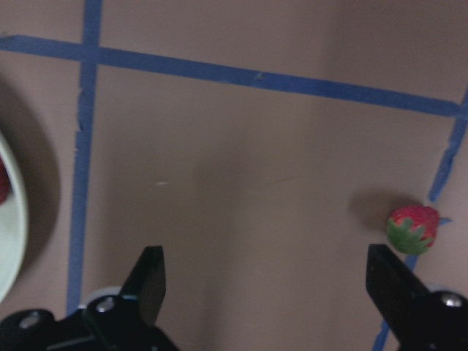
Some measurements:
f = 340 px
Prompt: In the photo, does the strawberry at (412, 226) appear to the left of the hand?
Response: No.

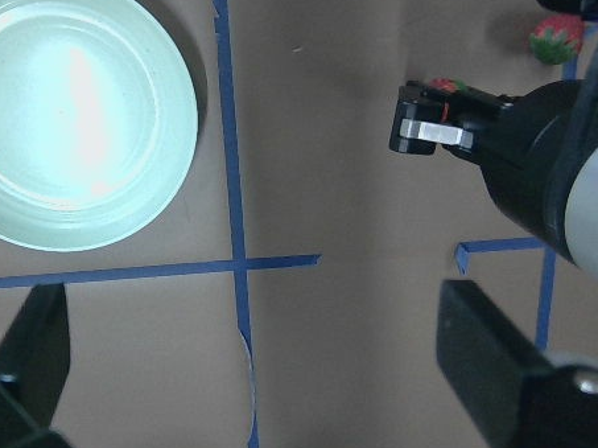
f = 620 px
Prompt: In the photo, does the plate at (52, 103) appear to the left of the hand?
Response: Yes.

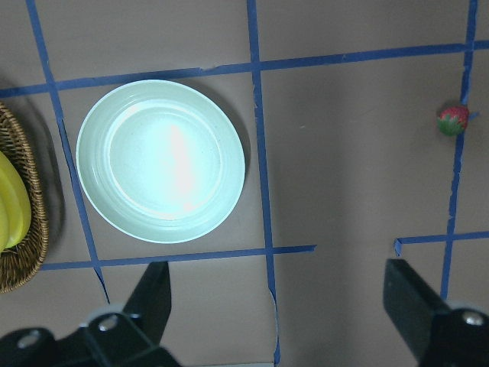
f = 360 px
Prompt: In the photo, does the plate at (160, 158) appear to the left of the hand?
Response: Yes.

